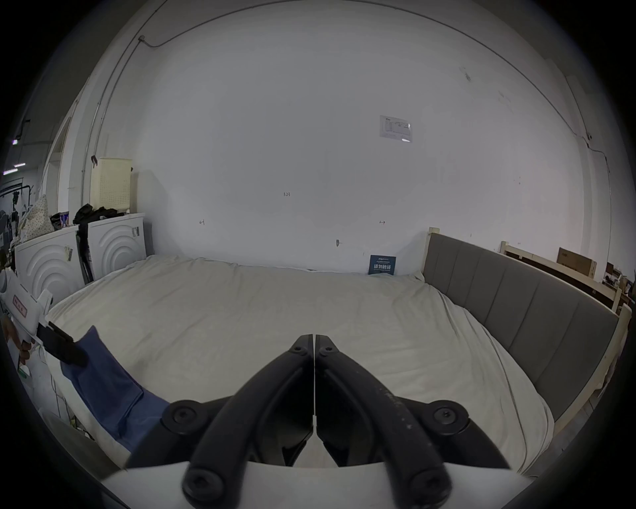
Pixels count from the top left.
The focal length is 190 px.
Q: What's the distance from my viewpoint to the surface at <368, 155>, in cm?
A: 102.3 cm.
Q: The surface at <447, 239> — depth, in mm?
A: It's 843 mm away.
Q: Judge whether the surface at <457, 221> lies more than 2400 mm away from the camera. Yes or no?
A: no
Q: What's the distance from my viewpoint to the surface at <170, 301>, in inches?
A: Somewhere near 23.3 in.
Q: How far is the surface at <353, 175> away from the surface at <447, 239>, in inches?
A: Straight line: 25.8 in.
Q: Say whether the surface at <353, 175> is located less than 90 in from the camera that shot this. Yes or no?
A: yes
